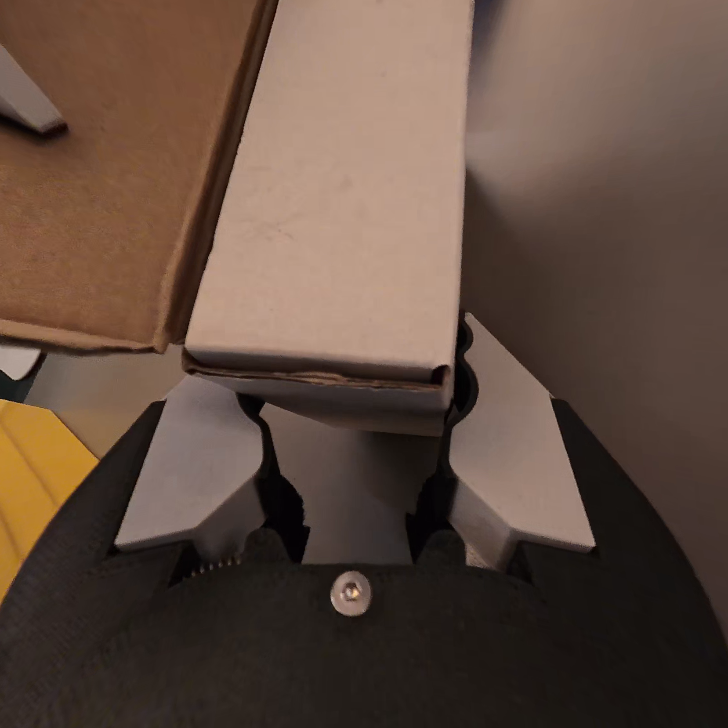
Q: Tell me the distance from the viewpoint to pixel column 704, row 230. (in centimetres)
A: 13.0 centimetres, roughly.
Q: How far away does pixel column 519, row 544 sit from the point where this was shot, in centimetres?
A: 6.2 centimetres.
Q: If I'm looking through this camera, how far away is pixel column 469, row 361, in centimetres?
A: About 10.3 centimetres.
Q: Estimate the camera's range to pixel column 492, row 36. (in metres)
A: Somewhere near 0.204 metres.
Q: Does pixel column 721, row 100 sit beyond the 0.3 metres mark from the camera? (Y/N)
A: N
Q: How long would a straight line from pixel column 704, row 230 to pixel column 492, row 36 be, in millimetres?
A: Looks like 172 millimetres.
